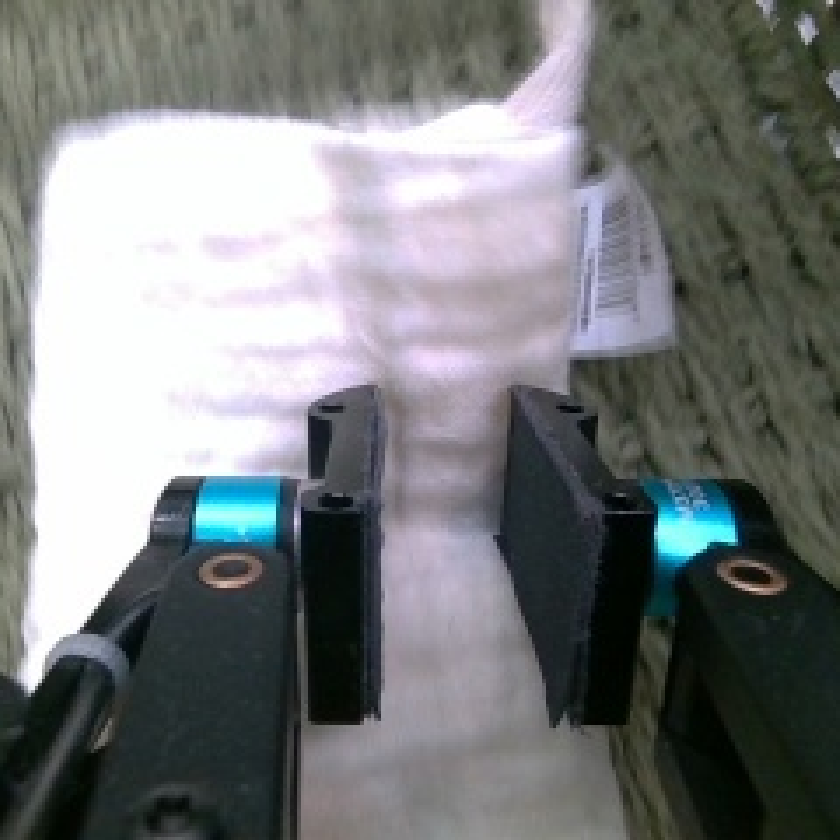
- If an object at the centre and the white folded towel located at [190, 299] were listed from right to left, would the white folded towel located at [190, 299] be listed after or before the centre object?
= after
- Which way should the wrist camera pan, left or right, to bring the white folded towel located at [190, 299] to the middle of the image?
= left
